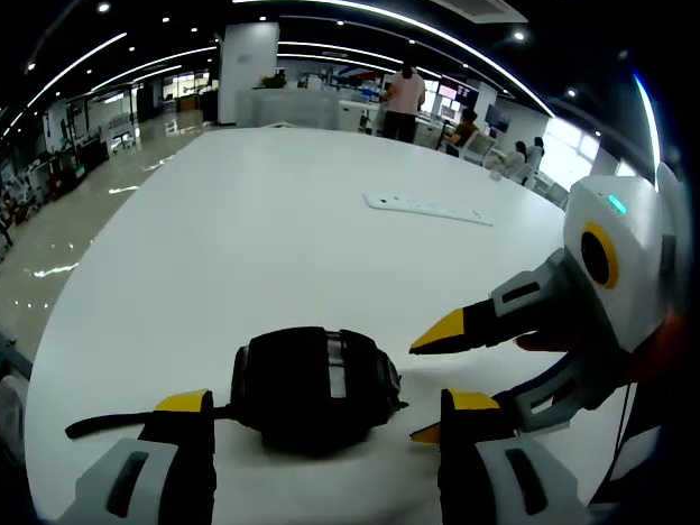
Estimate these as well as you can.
[INFO] relative depth the spot at 281,79 wrt the spot at 347,311: 2.59 m
[INFO] relative depth the spot at 196,126 wrt the spot at 226,376: 3.25 m
[INFO] relative depth the spot at 199,113 wrt the spot at 166,325: 3.55 m
[INFO] estimated depth of the spot at 364,98: 4.28 m
[INFO] the spot at 166,325–the spot at 364,98 distance: 5.52 m
